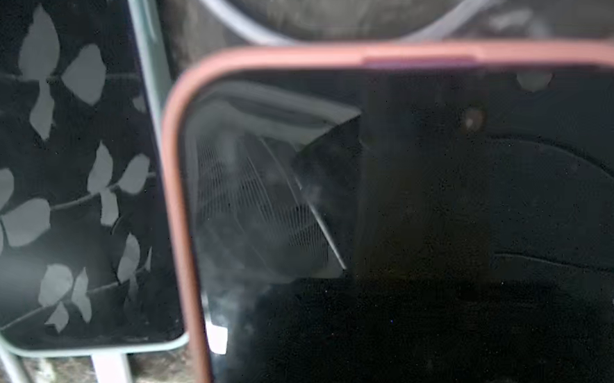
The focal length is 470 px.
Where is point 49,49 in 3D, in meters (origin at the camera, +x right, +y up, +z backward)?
(-0.069, 0.036, -0.158)

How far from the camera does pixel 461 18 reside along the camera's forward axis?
0.417 ft

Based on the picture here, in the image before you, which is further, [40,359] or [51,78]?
[40,359]

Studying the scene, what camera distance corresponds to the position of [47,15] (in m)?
0.156

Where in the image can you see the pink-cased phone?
(419, 291)

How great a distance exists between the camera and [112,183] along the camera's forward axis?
159 millimetres

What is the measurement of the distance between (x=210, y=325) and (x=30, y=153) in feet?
0.364

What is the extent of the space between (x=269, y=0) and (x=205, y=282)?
92 mm

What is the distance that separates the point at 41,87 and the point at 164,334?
0.250ft

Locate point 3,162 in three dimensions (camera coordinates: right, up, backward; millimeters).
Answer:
(-87, 6, -167)

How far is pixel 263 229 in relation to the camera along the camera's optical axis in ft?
0.245

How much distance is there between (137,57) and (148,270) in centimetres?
5.9

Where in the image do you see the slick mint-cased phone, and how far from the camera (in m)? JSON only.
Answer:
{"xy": [30, 75], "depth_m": 0.160}

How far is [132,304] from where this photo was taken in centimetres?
16.5

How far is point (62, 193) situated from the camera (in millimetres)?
164

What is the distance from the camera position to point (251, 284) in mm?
76

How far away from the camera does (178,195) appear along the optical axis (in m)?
0.079
